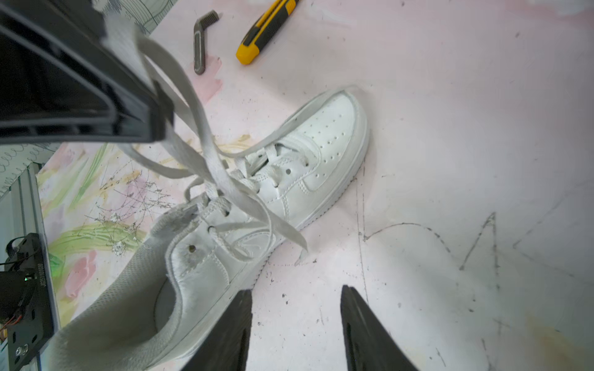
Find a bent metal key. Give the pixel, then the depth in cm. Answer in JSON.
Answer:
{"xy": [200, 41], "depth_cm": 36.7}

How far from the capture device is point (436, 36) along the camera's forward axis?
8.84 inches

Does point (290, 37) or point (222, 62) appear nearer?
point (290, 37)

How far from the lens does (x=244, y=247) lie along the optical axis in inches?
5.79

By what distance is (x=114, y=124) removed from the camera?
2.90 inches

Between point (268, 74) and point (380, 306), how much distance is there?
0.291 m

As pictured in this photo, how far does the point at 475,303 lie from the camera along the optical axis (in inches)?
5.97

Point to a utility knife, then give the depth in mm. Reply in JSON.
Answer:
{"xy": [264, 31], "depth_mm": 303}

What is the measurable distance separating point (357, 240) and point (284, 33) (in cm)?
29.4

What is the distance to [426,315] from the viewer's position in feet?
0.522

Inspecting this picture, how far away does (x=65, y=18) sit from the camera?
0.065 meters

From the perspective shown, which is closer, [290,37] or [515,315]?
[515,315]

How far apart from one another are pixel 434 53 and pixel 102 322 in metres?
0.368

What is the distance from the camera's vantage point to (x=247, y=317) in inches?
3.42

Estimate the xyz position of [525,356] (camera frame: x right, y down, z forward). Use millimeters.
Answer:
(152, 107, 136)

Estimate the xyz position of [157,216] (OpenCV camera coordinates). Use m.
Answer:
(-0.191, 0.046, 0.290)

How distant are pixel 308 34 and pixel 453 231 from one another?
11.19 inches

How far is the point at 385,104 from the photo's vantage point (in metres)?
0.222
